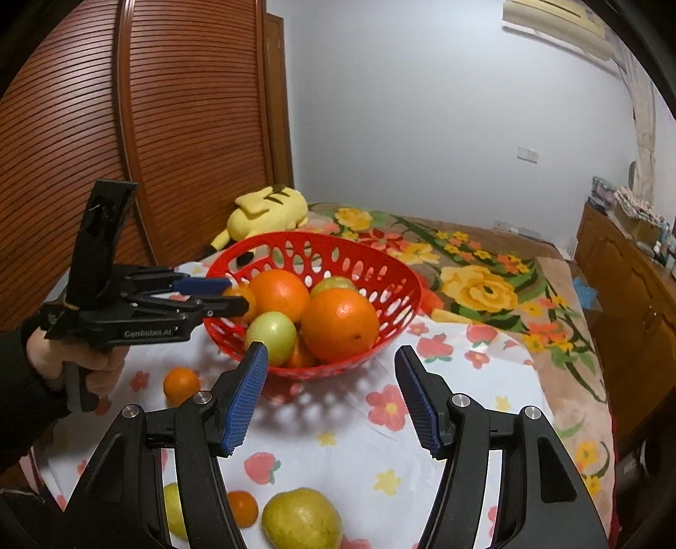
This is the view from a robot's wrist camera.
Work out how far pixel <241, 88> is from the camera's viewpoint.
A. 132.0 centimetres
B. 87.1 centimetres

B. 87.1 centimetres

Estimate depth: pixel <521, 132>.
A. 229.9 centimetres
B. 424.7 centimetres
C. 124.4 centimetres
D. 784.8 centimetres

C. 124.4 centimetres

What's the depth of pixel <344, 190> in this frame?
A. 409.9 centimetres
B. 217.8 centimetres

B. 217.8 centimetres

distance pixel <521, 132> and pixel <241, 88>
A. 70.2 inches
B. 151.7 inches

A. 70.2 inches

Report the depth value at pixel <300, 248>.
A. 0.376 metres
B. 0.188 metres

A. 0.376 metres

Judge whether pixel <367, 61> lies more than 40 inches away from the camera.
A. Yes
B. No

A. Yes

